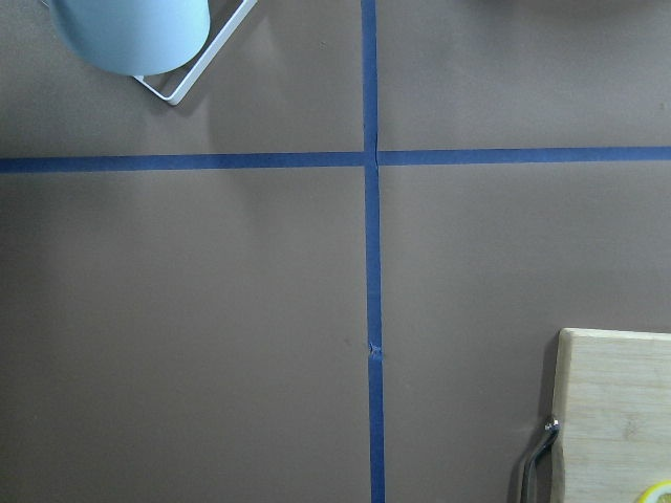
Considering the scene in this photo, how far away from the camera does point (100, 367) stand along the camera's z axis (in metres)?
0.339

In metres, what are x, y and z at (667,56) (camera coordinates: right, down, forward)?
(0.231, -0.138, 0.337)

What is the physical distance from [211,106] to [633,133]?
0.961 ft

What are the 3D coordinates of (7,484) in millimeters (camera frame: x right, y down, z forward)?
(-232, 163, 342)

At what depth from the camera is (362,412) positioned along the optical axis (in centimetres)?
34.5

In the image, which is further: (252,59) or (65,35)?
(252,59)

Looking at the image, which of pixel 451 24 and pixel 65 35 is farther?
pixel 451 24

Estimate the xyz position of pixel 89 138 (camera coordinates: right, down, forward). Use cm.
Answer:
(-16.7, -7.8, 33.0)

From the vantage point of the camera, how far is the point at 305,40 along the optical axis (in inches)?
13.00

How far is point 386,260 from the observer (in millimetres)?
340

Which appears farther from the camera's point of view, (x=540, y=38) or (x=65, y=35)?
(x=540, y=38)

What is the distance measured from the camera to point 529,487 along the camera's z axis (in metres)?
0.350

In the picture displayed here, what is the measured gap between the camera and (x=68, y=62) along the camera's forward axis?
32.7 centimetres

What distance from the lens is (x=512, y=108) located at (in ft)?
1.103

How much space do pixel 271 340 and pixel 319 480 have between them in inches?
4.20

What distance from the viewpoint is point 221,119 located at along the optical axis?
33.2 centimetres

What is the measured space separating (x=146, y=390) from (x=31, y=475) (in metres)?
0.102

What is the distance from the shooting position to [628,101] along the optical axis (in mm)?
338

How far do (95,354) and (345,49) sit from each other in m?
0.271

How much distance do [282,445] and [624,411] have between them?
9.36 inches

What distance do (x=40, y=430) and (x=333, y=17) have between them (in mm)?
351
